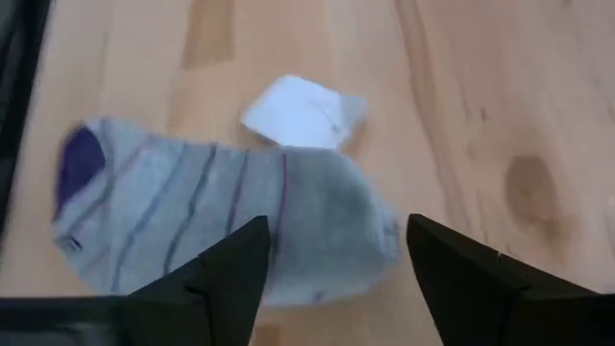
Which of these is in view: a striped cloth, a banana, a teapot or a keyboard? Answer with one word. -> cloth
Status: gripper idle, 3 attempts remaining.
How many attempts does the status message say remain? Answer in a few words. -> 3 attempts
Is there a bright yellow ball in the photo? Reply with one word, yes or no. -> No
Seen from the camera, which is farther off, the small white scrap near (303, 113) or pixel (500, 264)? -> the small white scrap near (303, 113)
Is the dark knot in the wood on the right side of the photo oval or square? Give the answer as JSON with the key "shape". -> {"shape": "oval"}
